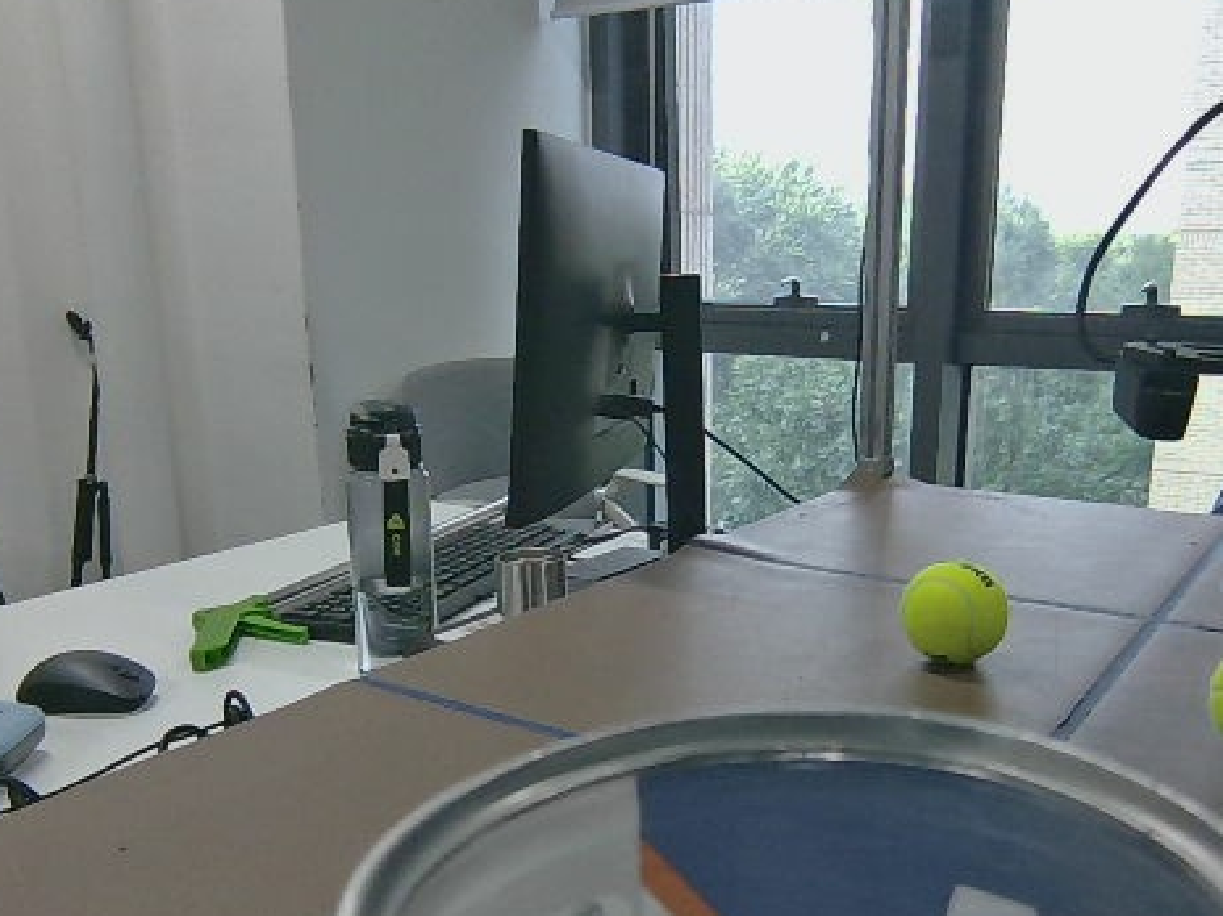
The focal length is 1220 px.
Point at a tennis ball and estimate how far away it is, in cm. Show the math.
Position in the image: (953, 606)
Opposite edges: (900, 613), (1006, 613)
Span in the image = 1006 - 900 = 106 px
Physical span: about 6.5 cm
Depth = focal length * physical span / span in the image = 1220 * 6.5 / 106 = 74.8 cm
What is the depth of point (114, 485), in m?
2.52
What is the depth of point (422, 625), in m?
1.03
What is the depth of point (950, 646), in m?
0.77
